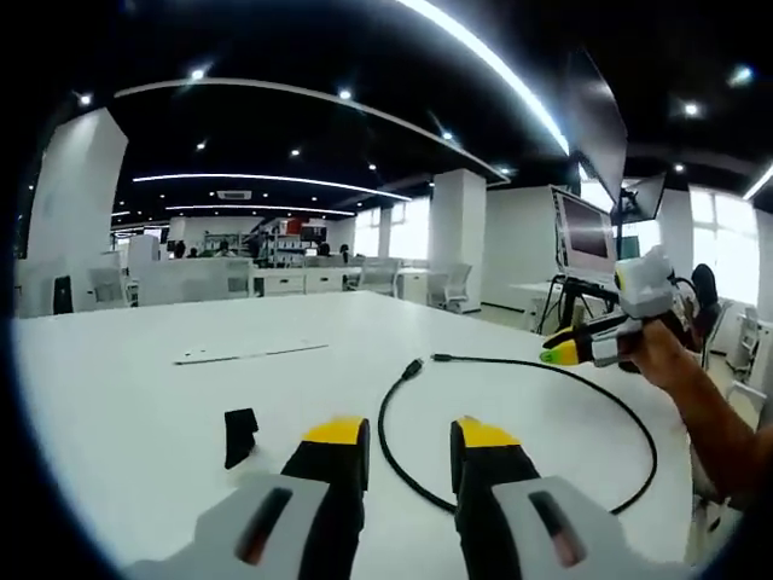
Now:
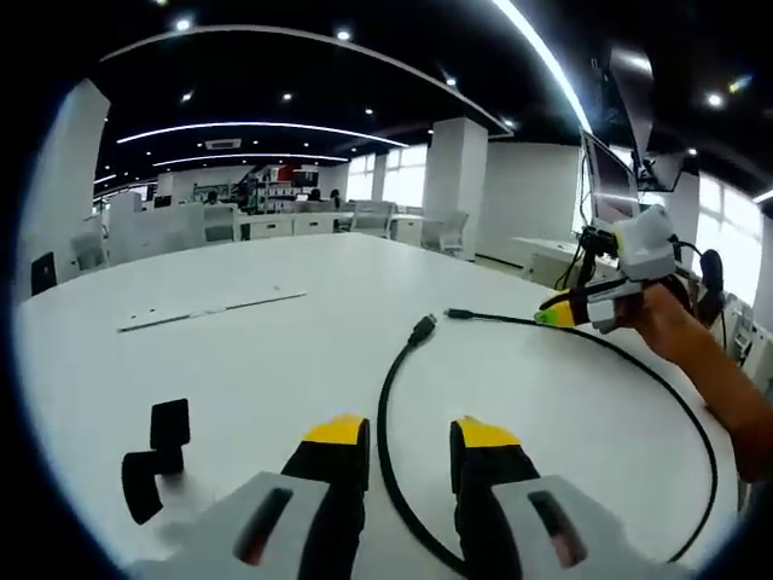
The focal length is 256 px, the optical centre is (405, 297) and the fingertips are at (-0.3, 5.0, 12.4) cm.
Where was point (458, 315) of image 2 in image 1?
[442, 359]
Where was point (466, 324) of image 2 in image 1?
[449, 364]
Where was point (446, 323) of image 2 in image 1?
[432, 364]
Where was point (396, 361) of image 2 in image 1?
[393, 389]
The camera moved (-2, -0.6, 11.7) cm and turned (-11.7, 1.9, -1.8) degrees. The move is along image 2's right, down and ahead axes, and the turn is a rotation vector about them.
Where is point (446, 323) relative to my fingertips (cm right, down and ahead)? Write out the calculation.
In image 1: (432, 364)
Lens distortion: too large to triangulate
Depth ≈ 30.6 cm
Right of the camera = (x − centre x) × depth ÷ focal length = (446 − 405) × 30.6 ÷ 256 = 4.9 cm
Down from the camera = (y − centre y) × depth ÷ focal length = (323 − 297) × 30.6 ÷ 256 = 3.1 cm
Offset = (right, down, depth) − fingertips = (4.9, 3.1, 30.6) − (-0.3, 5.0, 12.4) = (5.2, -1.9, 18.2) cm
If I closed now, would that point be between the fingertips? no
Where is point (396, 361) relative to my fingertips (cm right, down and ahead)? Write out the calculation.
In image 1: (393, 389)
Lens distortion: too large to triangulate
Depth ≈ 20.8 cm
Right of the camera = (x − centre x) × depth ÷ focal length = (396 − 405) × 20.8 ÷ 256 = -0.7 cm
Down from the camera = (y − centre y) × depth ÷ focal length = (361 − 297) × 20.8 ÷ 256 = 5.2 cm
Offset = (right, down, depth) − fingertips = (-0.7, 5.2, 20.8) − (-0.3, 5.0, 12.4) = (-0.4, 0.2, 8.4) cm
If I closed now, would that point be between the fingertips? no
